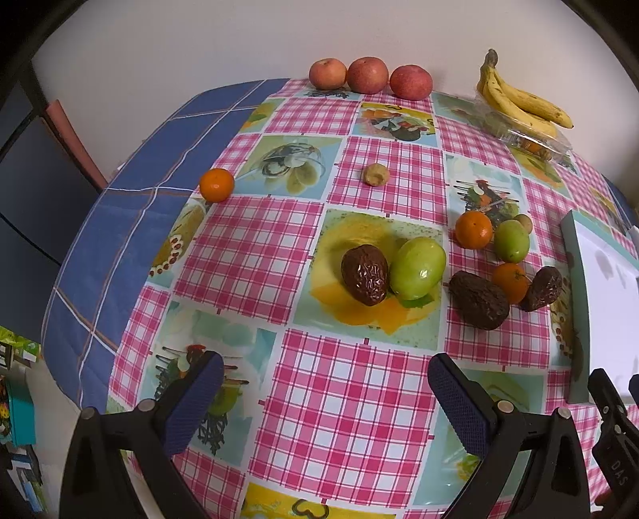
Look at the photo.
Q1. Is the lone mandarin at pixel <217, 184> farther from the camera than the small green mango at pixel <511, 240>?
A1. yes

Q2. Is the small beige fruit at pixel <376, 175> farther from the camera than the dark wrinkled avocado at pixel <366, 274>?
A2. yes

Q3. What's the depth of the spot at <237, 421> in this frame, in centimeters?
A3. 15.5 cm

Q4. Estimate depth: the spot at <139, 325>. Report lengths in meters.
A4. 0.192 m

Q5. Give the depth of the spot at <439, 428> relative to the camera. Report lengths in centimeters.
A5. 14.1 cm

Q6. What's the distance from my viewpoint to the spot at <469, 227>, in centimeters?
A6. 18.2 cm

